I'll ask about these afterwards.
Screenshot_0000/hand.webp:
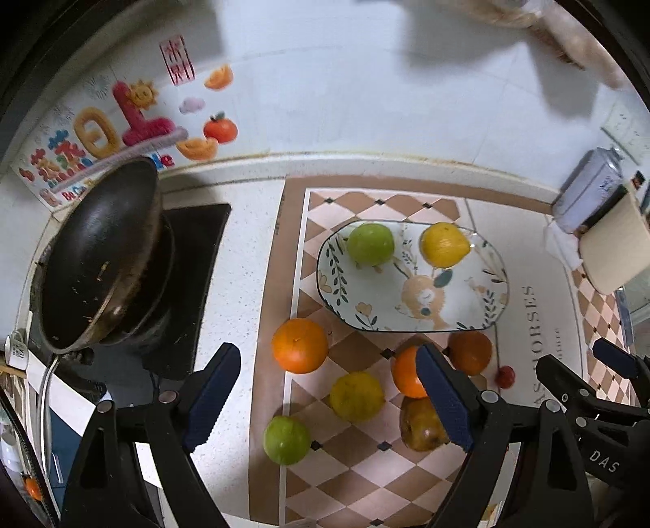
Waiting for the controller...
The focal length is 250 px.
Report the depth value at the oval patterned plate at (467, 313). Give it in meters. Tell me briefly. Depth: 0.296 m.
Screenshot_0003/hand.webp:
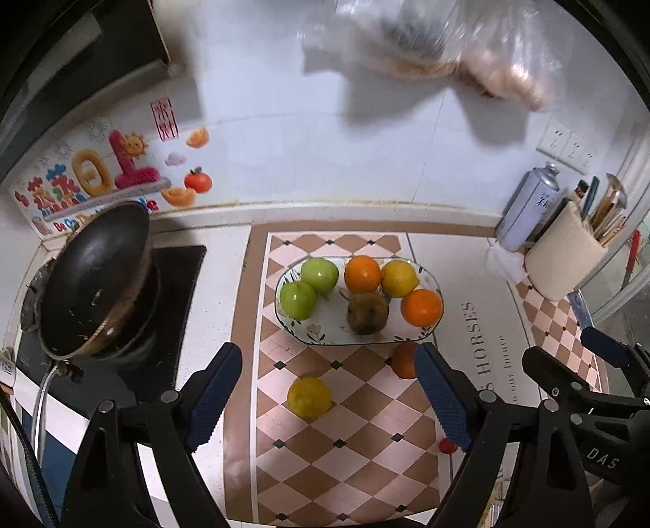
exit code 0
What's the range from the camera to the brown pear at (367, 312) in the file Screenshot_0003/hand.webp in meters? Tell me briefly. Around 0.329 m.
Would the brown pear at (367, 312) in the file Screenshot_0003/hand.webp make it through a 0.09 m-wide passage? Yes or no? yes
